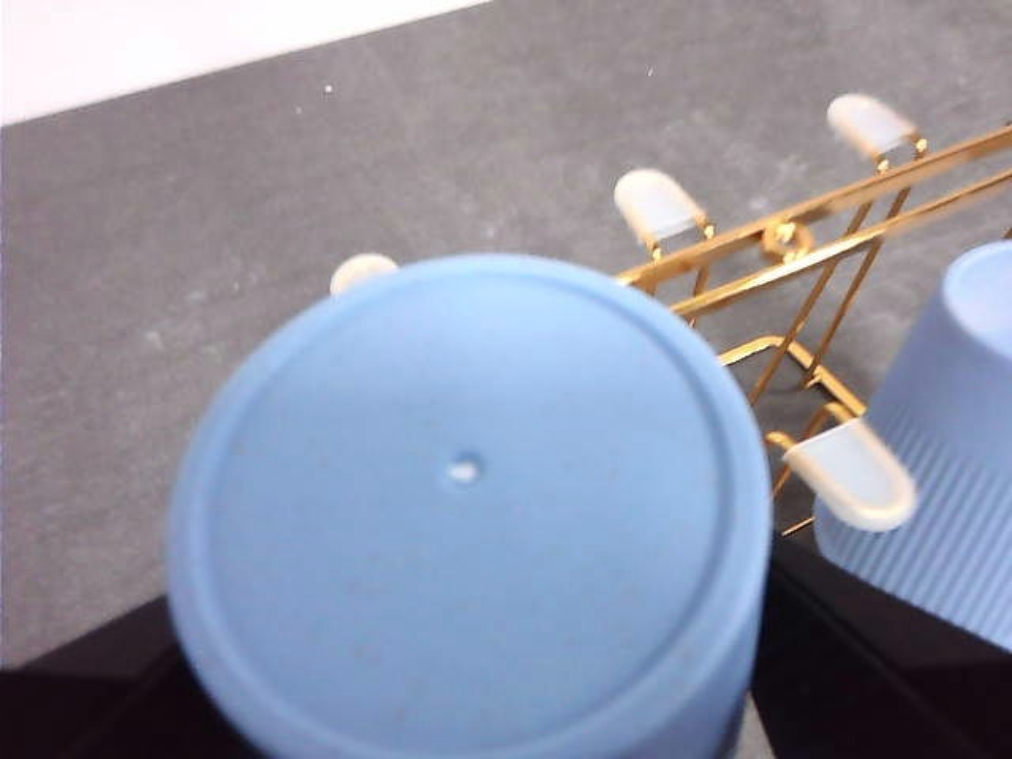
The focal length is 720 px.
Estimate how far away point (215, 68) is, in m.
0.50
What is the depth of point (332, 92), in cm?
48.9
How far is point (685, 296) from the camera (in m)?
0.38
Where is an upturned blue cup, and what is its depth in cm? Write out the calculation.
Position in the image: (467, 506)
Endpoints: (171, 506), (770, 506)
Span in the image = 770 - 171 = 599 px
True span ≈ 6.3 cm
Distance = focal length * true span / span in the image = 720 * 6.3 / 599 = 7.6 cm
